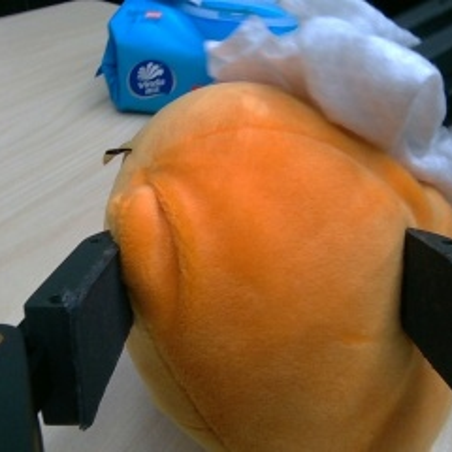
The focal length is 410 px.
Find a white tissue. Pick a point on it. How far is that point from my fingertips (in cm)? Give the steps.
Where the fingertips would meet: at (264, 253), depth ~ 11.4 cm
White tissue: at (345, 63), depth ~ 9.1 cm
Forward = object depth - fingertip depth = 9.1 - 11.4 = -2.3 cm
Right of the fingertips ~ 1.6 cm
Down from the fingertips ~ -4.4 cm
Distance = sqrt(forward**2 + right**2 + down**2) = sqrt((-2.3)**2 + 1.6**2 + (-4.4)**2) = 5.2 cm
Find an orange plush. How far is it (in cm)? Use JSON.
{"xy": [264, 209], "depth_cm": 8.1}
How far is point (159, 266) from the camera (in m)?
0.08
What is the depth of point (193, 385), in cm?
8.5
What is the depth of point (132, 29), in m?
0.30
